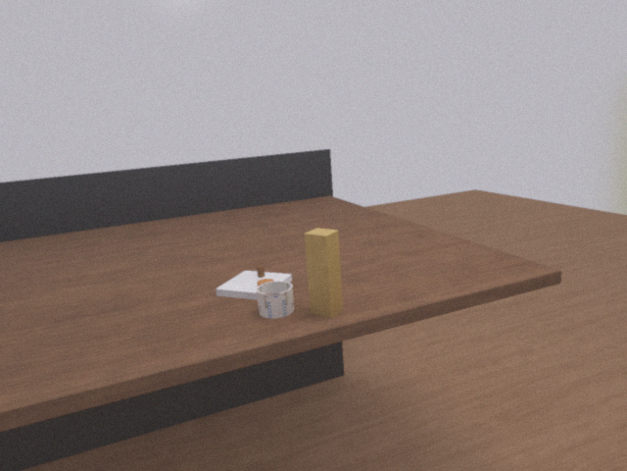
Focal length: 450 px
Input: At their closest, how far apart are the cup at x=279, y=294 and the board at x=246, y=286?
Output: 2.3 cm
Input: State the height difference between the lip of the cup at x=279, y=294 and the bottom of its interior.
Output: 4.3 cm
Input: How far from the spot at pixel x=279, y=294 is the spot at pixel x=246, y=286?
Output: 15.4 cm
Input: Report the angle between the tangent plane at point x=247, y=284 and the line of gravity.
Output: 90 degrees
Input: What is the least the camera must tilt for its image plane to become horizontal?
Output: 75 degrees
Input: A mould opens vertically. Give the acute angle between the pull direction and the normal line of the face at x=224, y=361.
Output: 89 degrees
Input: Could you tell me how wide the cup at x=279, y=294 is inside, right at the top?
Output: 6.0 cm
